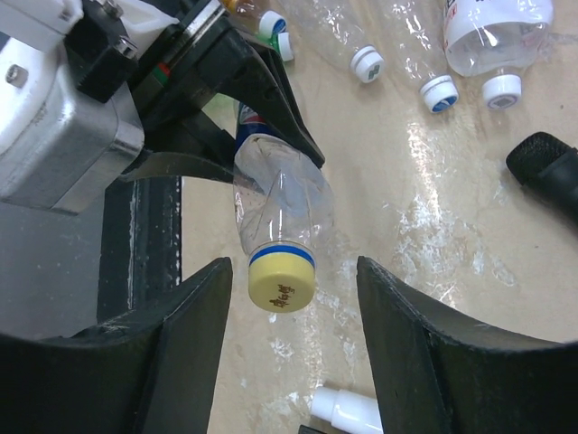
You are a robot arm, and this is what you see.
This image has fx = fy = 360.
Prompt: Let me know the depth of the bottle located at (494,38).
Response: 0.308 m

Prompt: lateral delta fingertips to the blue label located at (251,124)
Response: 0.026 m left

Prompt: For the yellow cap located at (282,273), what's the left/right correction for the gripper?
Response: 0.004 m left

Prompt: How far is it, along the gripper's heading, from the fingertips to the blue label located at (251,124)?
Response: 0.105 m

Prompt: Along the gripper's pointing direction, would the black microphone located at (543,163) lie beyond a 0.067 m advance? True or false?
Response: true

